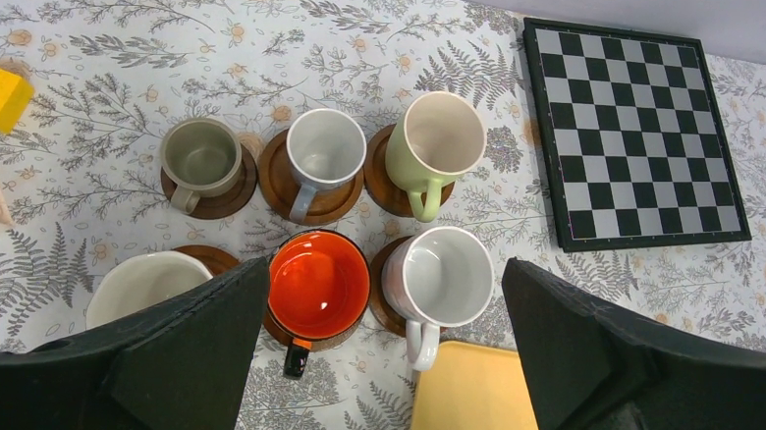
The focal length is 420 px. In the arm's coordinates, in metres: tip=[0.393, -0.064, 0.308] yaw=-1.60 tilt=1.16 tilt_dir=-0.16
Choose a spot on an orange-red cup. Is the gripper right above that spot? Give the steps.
Orange-red cup: at (318, 269)
Where the gripper would land: (306, 309)
Error right in the image ≈ 0.009 m
Error up in the image ≈ 0.039 m
Image right, in the arm's axes = (cos(yaw), sin(yaw)) = (cos(-1.60), sin(-1.60)) = (-0.029, -1.000)
Image up, in the arm's axes = (-sin(yaw), cos(yaw)) = (1.000, -0.029)
Move = error right × image right + error up × image up = 0.009 × (-0.029, -1.000) + 0.039 × (1.000, -0.029) = (0.039, -0.010) m
Target = tip + move = (0.393, -0.064) + (0.039, -0.010) = (0.432, -0.074) m
Length of the move = √(0.039² + (-0.010)²) = 0.040 m
Lined up (within 0.02 m)? 0.040 ≥ 0.02, so no
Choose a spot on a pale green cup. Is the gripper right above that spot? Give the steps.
Pale green cup: at (437, 138)
Where the gripper would land: (306, 309)
Error right in the image ≈ 0.123 m
Error up in the image ≈ 0.177 m
Image right, in the arm's axes = (cos(yaw), sin(yaw)) = (cos(-1.60), sin(-1.60)) = (-0.029, -1.000)
Image up, in the arm's axes = (-sin(yaw), cos(yaw)) = (1.000, -0.029)
Move = error right × image right + error up × image up = 0.123 × (-0.029, -1.000) + 0.177 × (1.000, -0.029) = (0.173, -0.128) m
Target = tip + move = (0.393, -0.064) + (0.173, -0.128) = (0.566, -0.192) m
Length of the move = √(0.173² + (-0.128)²) = 0.215 m
Lined up (within 0.02 m)? 0.215 ≥ 0.02, so no
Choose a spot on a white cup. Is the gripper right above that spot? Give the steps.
White cup: at (437, 274)
Where the gripper would land: (306, 309)
Error right in the image ≈ 0.139 m
Error up in the image ≈ 0.040 m
Image right, in the arm's axes = (cos(yaw), sin(yaw)) = (cos(-1.60), sin(-1.60)) = (-0.029, -1.000)
Image up, in the arm's axes = (-sin(yaw), cos(yaw)) = (1.000, -0.029)
Move = error right × image right + error up × image up = 0.139 × (-0.029, -1.000) + 0.040 × (1.000, -0.029) = (0.036, -0.140) m
Target = tip + move = (0.393, -0.064) + (0.036, -0.140) = (0.429, -0.204) m
Length of the move = √(0.036² + (-0.140)²) = 0.145 m
Lined up (within 0.02 m)? 0.145 ≥ 0.02, so no
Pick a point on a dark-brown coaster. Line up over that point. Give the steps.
Dark-brown coaster: at (333, 202)
Where the gripper would land: (306, 309)
Error right in the image ≈ 0.022 m
Error up in the image ≈ 0.111 m
Image right, in the arm's axes = (cos(yaw), sin(yaw)) = (cos(-1.60), sin(-1.60)) = (-0.029, -1.000)
Image up, in the arm's axes = (-sin(yaw), cos(yaw)) = (1.000, -0.029)
Move = error right × image right + error up × image up = 0.022 × (-0.029, -1.000) + 0.111 × (1.000, -0.029) = (0.110, -0.025) m
Target = tip + move = (0.393, -0.064) + (0.110, -0.025) = (0.503, -0.089) m
Length of the move = √(0.110² + (-0.025)²) = 0.113 m
Lined up before the move (within 0.02 m)? 0.113 ≥ 0.02, so no
